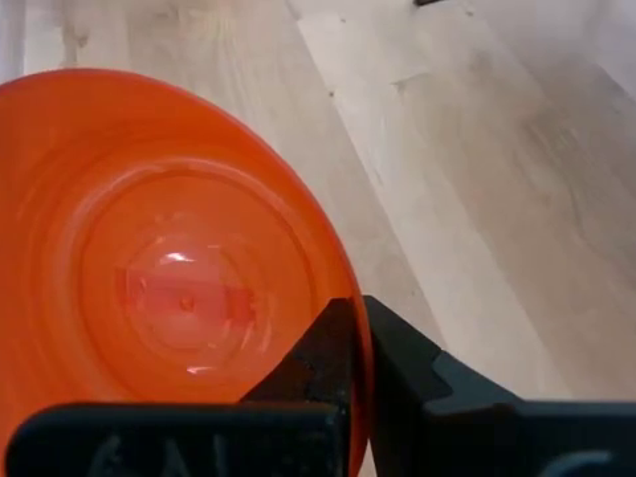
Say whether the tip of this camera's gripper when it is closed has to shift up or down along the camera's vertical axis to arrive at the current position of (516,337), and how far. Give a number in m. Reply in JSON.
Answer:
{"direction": "down", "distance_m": 0.032}

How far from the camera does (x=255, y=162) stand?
117 mm

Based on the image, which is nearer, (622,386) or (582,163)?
(622,386)

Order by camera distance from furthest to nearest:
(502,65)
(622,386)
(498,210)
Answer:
(502,65) > (498,210) > (622,386)

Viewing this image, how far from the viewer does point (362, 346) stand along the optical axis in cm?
8.5

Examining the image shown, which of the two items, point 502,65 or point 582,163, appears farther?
point 502,65

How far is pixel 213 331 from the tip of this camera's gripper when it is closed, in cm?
4.7

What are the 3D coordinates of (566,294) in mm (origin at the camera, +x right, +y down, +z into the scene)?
(134, 30, 232)

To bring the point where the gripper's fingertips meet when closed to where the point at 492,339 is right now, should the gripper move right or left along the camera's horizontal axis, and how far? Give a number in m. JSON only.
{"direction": "right", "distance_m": 0.083}

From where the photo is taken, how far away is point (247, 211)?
125mm

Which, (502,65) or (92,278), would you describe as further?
(502,65)

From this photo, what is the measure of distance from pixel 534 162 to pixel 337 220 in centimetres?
13.2

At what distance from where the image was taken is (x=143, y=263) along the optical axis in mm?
132

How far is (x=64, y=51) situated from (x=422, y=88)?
31.0 cm

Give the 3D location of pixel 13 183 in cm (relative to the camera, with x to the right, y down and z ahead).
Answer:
(-8.3, -1.5, 11.3)

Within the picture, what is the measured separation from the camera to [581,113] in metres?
0.290

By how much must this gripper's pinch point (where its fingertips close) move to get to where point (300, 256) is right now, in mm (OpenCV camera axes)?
(-13, -14, 15)

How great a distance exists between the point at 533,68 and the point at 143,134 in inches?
11.76

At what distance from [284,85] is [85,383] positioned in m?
0.258

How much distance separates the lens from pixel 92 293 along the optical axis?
0.131 m

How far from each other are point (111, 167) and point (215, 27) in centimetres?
29.6

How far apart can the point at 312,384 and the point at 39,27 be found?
0.472 meters

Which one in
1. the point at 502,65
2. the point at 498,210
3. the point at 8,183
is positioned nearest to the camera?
the point at 8,183

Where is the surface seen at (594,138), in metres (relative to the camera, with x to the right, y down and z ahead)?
(0.178, -0.065, 0.280)

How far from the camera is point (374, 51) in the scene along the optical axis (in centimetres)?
33.5

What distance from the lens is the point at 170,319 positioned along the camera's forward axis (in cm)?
13.3

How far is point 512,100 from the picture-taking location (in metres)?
0.300
